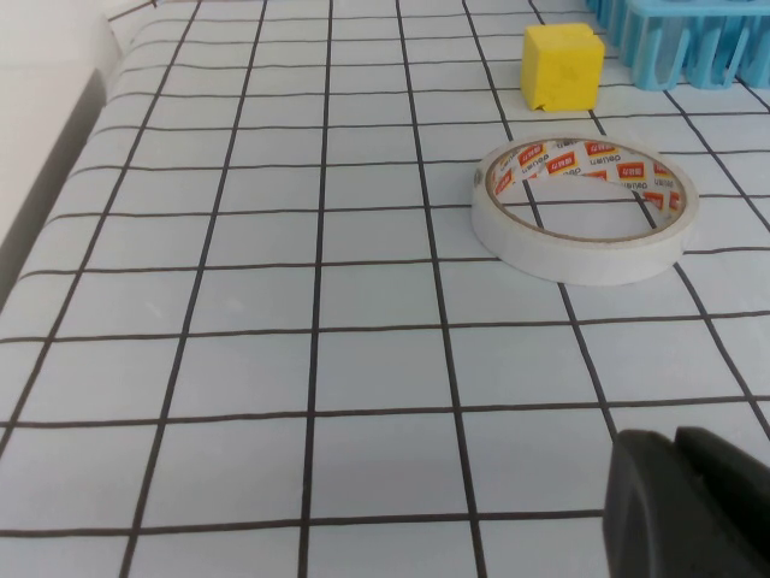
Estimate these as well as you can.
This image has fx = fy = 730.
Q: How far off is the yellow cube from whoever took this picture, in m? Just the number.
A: 0.406
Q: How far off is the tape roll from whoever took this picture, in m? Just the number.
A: 0.346
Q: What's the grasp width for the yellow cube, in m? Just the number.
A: 0.047
